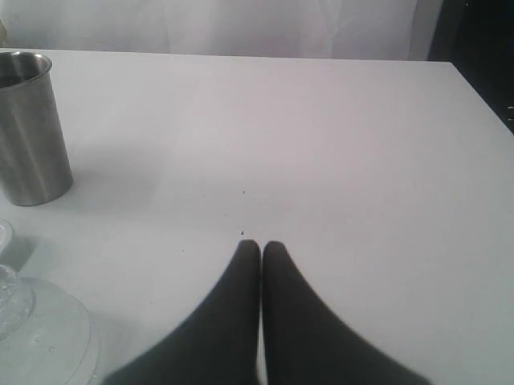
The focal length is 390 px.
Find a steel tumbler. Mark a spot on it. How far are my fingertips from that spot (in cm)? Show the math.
Where the fingertips would meet: at (261, 286), depth ~ 12.0 cm
Steel tumbler: at (36, 176), depth ~ 35.9 cm
Forward = object depth - fingertip depth = 35.9 - 12.0 = 23.9 cm
Right of the fingertips ~ -19.9 cm
Down from the fingertips ~ -3.2 cm
Distance = sqrt(forward**2 + right**2 + down**2) = sqrt(23.9**2 + (-19.9)**2 + (-3.2)**2) = 31.3 cm
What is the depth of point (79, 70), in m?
0.666
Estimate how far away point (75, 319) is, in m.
0.280
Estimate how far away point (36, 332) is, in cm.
27.2
